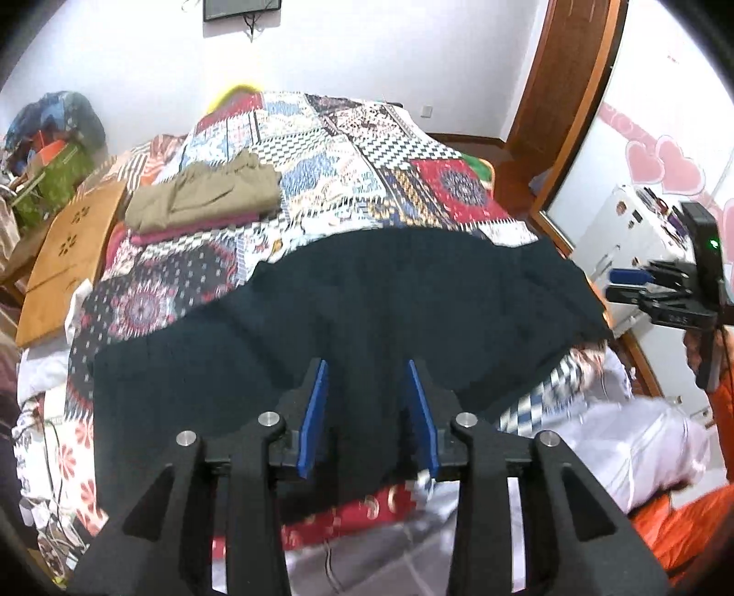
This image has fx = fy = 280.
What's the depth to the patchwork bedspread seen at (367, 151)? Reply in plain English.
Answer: The range from the camera to the patchwork bedspread seen at (367, 151) is 20.2 inches.
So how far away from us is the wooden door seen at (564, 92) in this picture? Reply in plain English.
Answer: The wooden door seen at (564, 92) lies at roughly 48.2 inches from the camera.
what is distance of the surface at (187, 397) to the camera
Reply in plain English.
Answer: The distance between the lens and the surface at (187, 397) is 7.9 inches.
